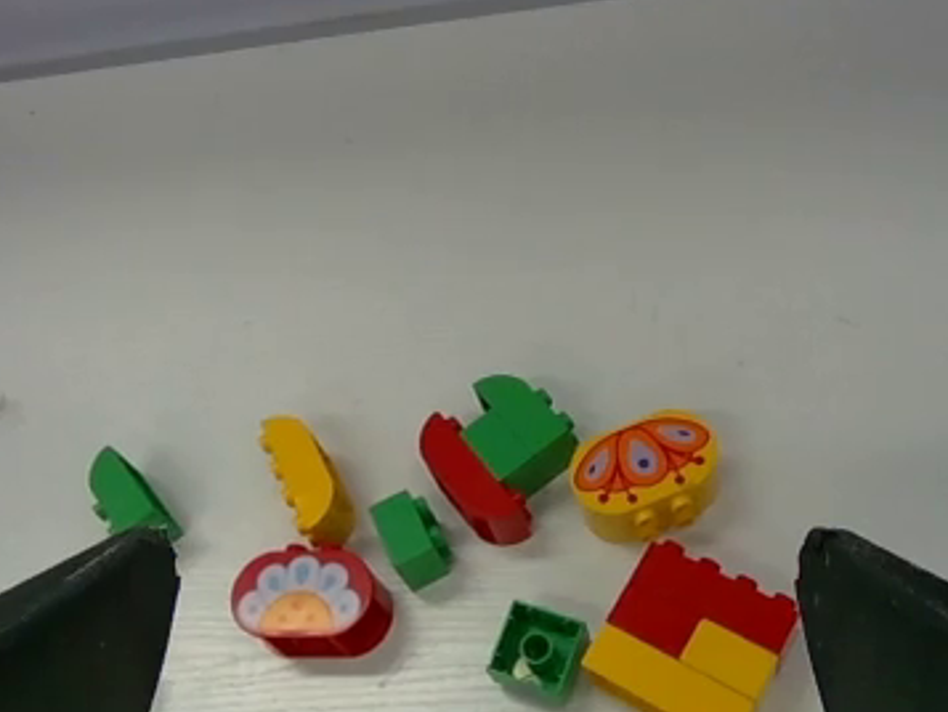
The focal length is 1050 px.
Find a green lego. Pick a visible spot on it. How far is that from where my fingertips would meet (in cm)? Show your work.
Where the fingertips would meet: pixel (479, 551), depth ≈ 14.9 cm
Green lego: pixel (537, 649), depth ≈ 42.3 cm
Ahead = object depth - fingertip depth = 42.3 - 14.9 = 27.4 cm
Right of the fingertips ≈ 2.4 cm
Down from the fingertips ≈ 7.8 cm
Distance = sqrt(ahead^2 + right^2 + down^2) = sqrt(27.4^2 + 2.4^2 + 7.8^2) = 28.6 cm
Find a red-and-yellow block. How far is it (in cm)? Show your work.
Location: (691, 641)
Edges: (616, 603), (769, 683)
Size in pixels = sqrt((769 - 616)^2 + (683 - 603)^2) = 173 px
Actual size ≈ 6.3 cm
Depth = focal length * actual size / size in pixels = 1050 * 6.3 / 173 = 38.2 cm
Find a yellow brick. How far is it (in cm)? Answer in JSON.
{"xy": [691, 702], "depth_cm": 38.3}
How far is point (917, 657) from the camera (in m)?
0.11
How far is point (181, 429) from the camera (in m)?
0.53
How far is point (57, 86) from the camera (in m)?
0.69
